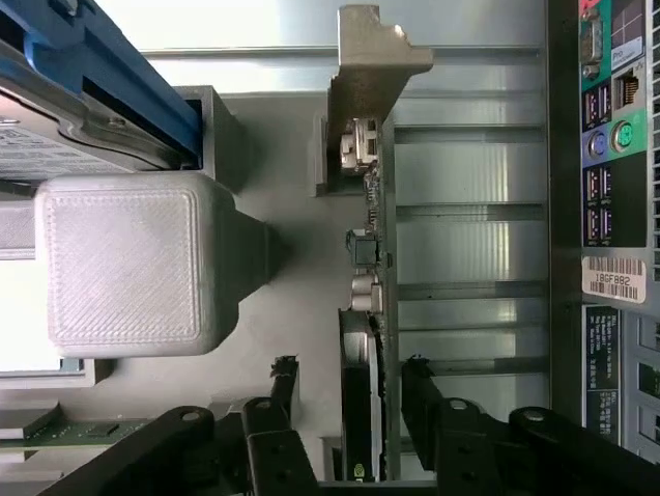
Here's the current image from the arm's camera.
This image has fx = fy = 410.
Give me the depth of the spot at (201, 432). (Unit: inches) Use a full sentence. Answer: In camera coordinates, the spot at (201, 432) has a depth of 3.8in.
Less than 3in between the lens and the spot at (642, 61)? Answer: no
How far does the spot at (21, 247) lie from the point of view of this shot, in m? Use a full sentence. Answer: Measured from the camera, the spot at (21, 247) is 0.191m away.
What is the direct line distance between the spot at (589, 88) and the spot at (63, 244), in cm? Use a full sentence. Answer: Between the spot at (589, 88) and the spot at (63, 244), the distance is 21.2cm.
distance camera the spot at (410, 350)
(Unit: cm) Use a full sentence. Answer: From the lens, the spot at (410, 350) is about 20.8cm away.
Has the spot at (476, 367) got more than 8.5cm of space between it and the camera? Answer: yes
